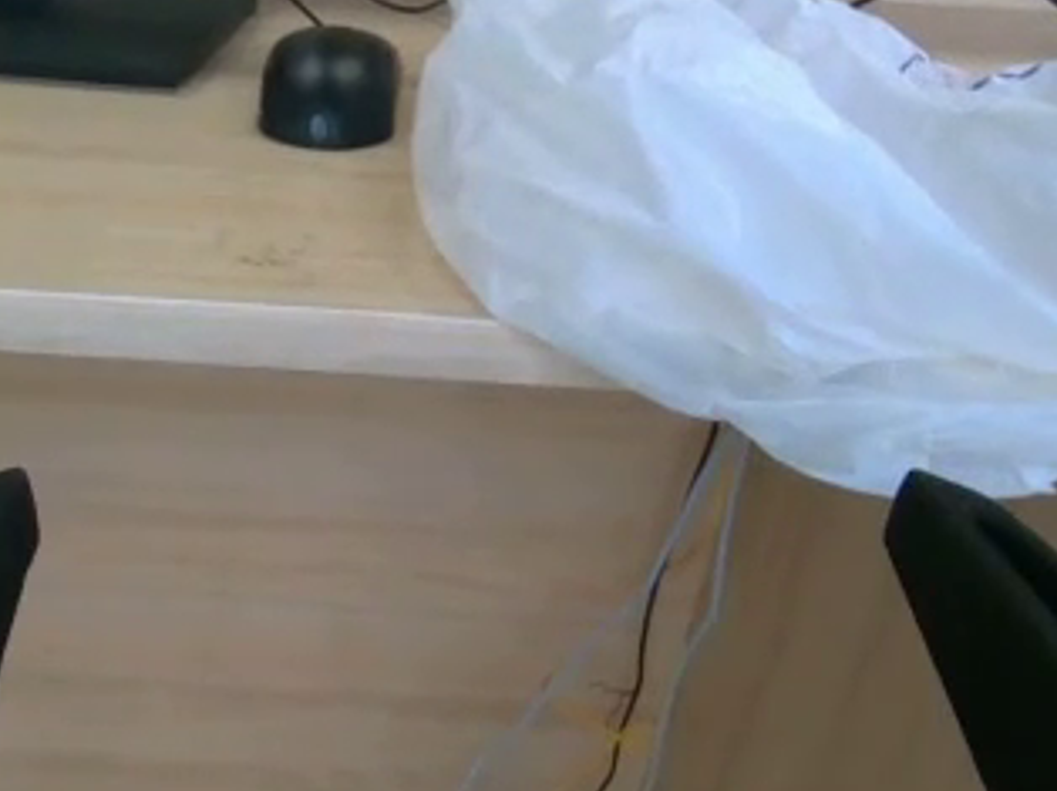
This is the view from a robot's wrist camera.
### Please work out how wide the black mouse at (x=334, y=82) is. (Unit: centimeters)
5

### Estimate depth: the black mouse at (x=334, y=82). (Unit: centimeters)
39

### In this picture, how far from the camera is the bag at (x=897, y=227)? (Unit: centimeters)
22

